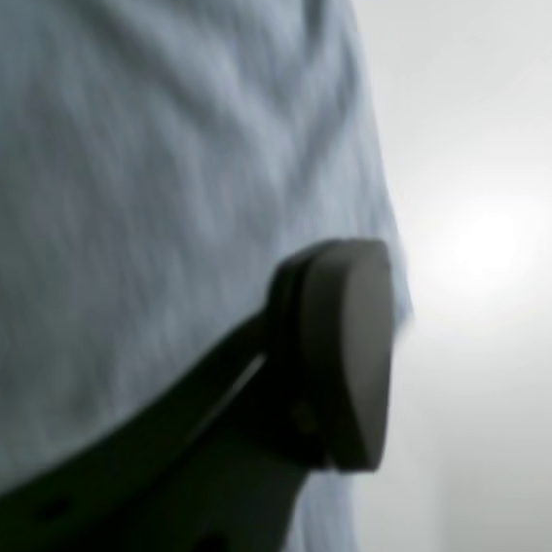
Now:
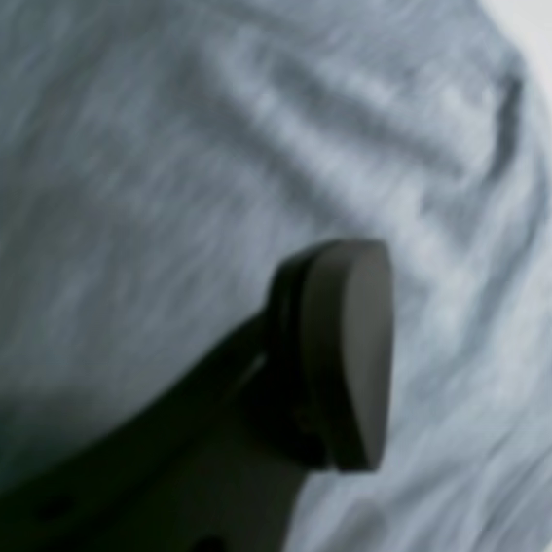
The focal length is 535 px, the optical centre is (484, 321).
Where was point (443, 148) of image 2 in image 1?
[255, 17]
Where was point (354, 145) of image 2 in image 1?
[165, 1]
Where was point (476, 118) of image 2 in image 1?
[287, 1]
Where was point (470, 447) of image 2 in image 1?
hidden
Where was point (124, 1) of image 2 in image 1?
out of view
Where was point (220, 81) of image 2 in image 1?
out of view
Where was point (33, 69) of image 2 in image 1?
out of view
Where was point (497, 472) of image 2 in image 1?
hidden
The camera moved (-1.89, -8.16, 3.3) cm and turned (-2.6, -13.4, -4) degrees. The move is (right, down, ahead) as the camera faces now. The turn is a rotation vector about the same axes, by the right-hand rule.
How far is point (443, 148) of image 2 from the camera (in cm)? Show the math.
In image 1: (255, 17)
Lens distortion: small
Corrected for the turn = (255, 17) rotated by (2.6, 13.4, 4) degrees = (409, -6)
Parallax in y = -6 - 148 = -154 px
Pixels from centre = -6 - 321 = -327 px
Depth = (focal length * move down - pixels from centre * move ahead) / parallax = (535 * (-8.16) - (-327) * 3.3) / (-154) = (-4365.6 - (-1079.1)) / (-154) = -3286.5 / (-154) = 21.3 cm
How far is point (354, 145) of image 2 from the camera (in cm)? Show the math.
In image 1: (165, 1)
Lens distortion: small
Corrected for the turn = (165, 1) rotated by (2.6, 13.4, 4) degrees = (331, -15)
Parallax in y = -15 - 145 = -160 px
Pixels from centre = -15 - 321 = -336 px
Depth = (focal length * move down - pixels from centre * move ahead) / parallax = (535 * (-8.16) - (-336) * 3.3) / (-160) = (-4365.6 - (-1108.8)) / (-160) = -3256.8 / (-160) = 20.4 cm
